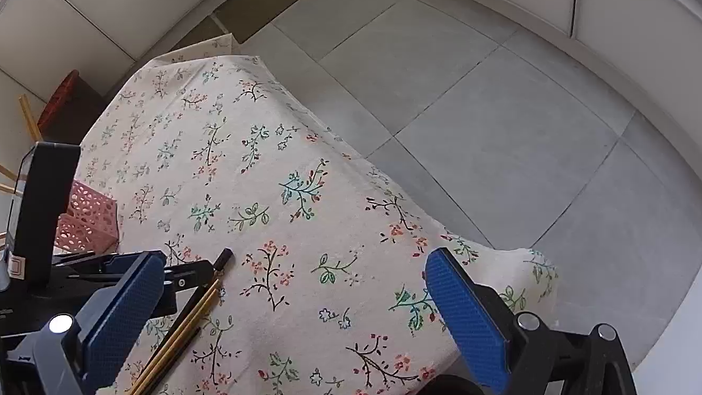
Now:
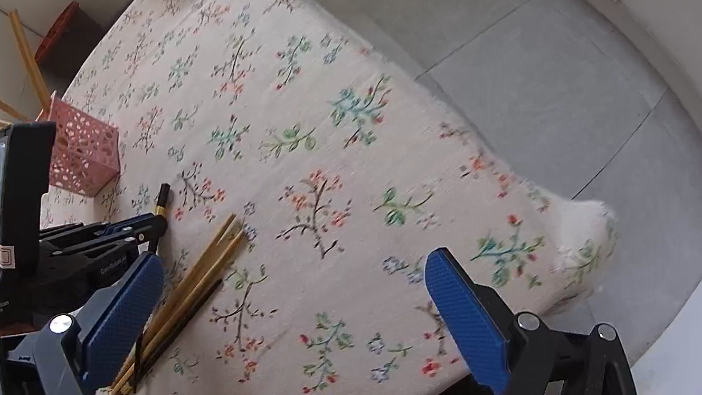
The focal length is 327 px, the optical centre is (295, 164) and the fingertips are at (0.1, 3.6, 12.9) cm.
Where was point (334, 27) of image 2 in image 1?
[288, 116]
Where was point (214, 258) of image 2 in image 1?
[194, 311]
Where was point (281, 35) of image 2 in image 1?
[246, 124]
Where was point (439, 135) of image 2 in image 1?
[365, 208]
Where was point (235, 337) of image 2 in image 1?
[210, 373]
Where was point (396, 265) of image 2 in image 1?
[328, 314]
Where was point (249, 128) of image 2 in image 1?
[220, 206]
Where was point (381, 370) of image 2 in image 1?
out of view
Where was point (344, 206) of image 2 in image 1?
[289, 269]
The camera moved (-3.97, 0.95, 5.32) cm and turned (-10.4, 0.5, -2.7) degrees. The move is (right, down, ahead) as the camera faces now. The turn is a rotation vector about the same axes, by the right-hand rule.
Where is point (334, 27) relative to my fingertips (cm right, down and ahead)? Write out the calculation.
Match in image 1: (288, 116)
Lens distortion: too large to triangulate
Estimated depth ~ 25.9 cm
Right of the camera ~ 3.4 cm
Down from the camera ~ -11.7 cm
From the fingertips = (right, down, depth) - fingertips = (3.4, -11.7, 25.9) - (0.1, 3.6, 12.9) = (3.3, -15.3, 13.0) cm
Between the fingers? no
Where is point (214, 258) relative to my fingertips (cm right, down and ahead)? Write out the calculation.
Match in image 1: (194, 311)
Lens distortion: too large to triangulate
Estimated depth ~ 23.1 cm
Right of the camera ~ -6.0 cm
Down from the camera ~ 7.0 cm
From the fingertips = (right, down, depth) - fingertips = (-6.0, 7.0, 23.1) - (0.1, 3.6, 12.9) = (-6.1, 3.4, 10.2) cm
Between the fingers? no
